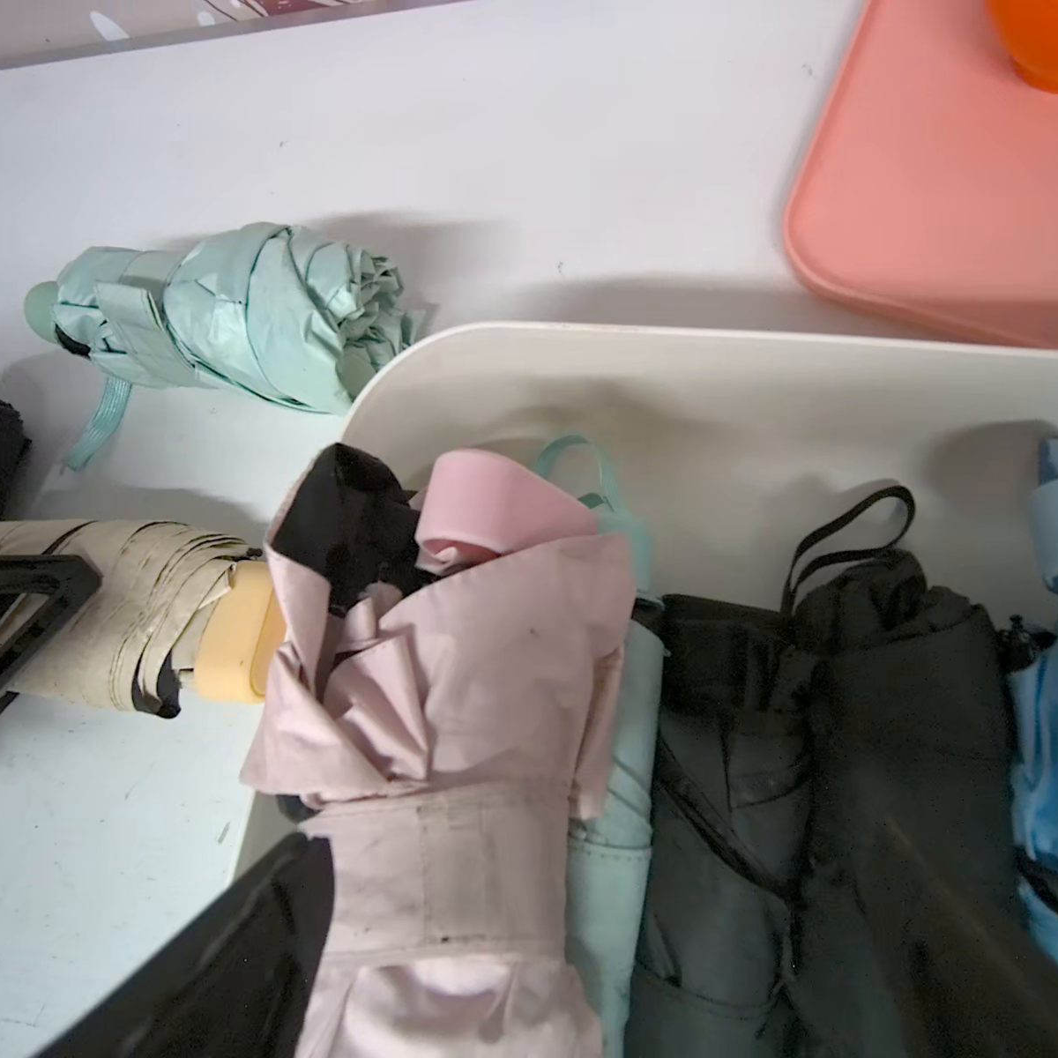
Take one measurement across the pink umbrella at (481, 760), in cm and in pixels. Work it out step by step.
Real size ≈ 8.4 cm
Edges: (252, 743), (608, 770)
Size in pixels = √((608 − 252)² + (770 − 743)²) = 357 px
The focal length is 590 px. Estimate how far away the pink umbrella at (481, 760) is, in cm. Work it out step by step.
Distance from the camera = focal length × real size ÷ size in pixels = 590 × 8.4 ÷ 357 = 13.9 cm
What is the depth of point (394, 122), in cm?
33.0
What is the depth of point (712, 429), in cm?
23.2
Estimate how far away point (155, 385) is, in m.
0.29
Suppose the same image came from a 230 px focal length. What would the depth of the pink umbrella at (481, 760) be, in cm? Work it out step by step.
Distance from the camera = focal length × real size ÷ size in pixels = 230 × 8.4 ÷ 357 = 5.4 cm
